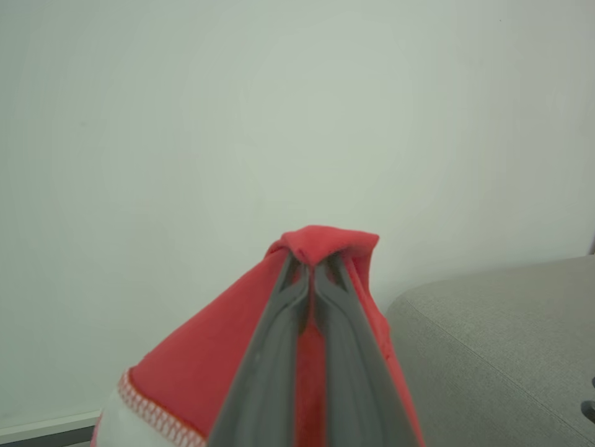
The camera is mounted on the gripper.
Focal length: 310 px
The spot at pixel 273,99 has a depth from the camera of 53 cm.
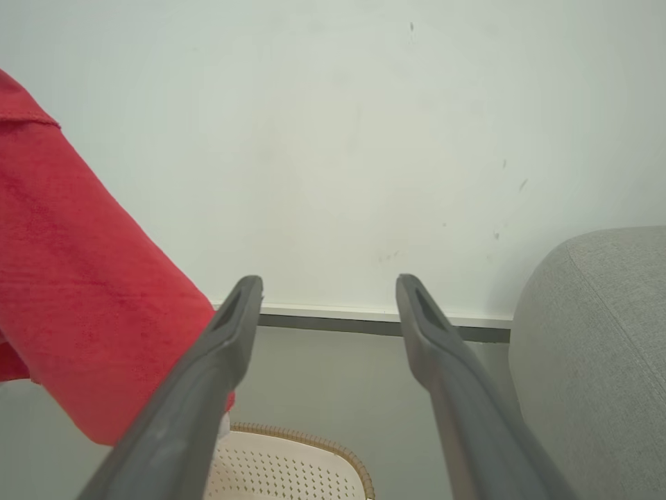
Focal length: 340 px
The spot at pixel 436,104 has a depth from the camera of 52 cm.
